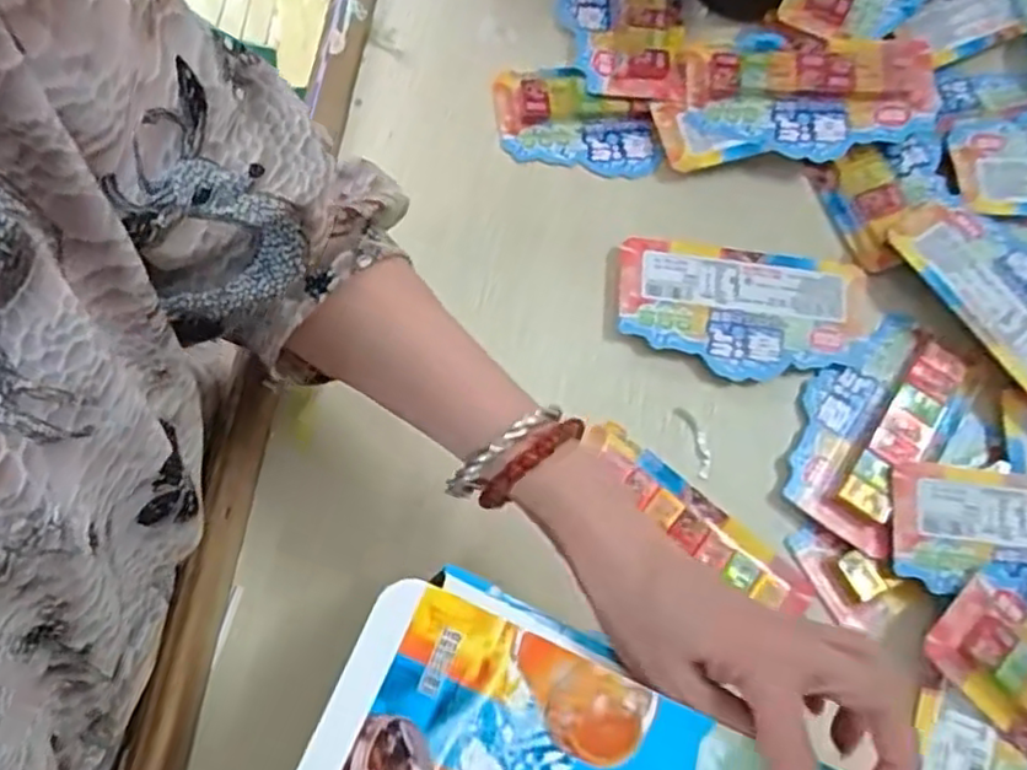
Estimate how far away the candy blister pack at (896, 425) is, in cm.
44.8
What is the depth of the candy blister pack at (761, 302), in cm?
46.1
